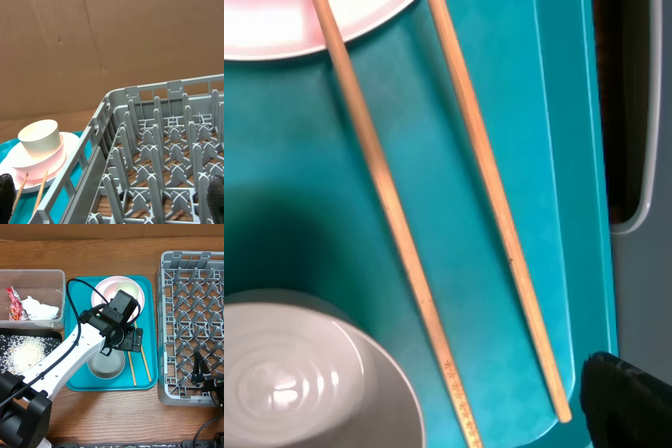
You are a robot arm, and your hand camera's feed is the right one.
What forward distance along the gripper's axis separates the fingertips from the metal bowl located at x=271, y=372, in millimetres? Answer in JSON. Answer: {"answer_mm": 57}
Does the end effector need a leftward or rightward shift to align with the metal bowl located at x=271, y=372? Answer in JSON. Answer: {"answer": "left"}
